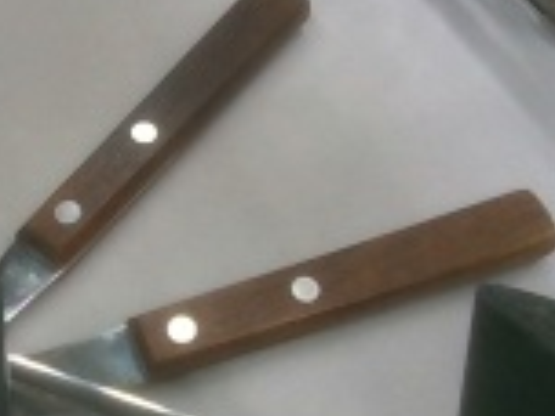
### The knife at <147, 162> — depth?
Around 0.178 m.

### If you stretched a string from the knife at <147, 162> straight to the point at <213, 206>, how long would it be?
About 0.019 m.

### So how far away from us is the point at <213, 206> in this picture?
Somewhere near 0.186 m.

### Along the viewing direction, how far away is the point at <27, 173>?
Its depth is about 0.182 m.

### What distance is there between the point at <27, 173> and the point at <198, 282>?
approx 0.049 m

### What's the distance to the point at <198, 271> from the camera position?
It's about 0.176 m away.

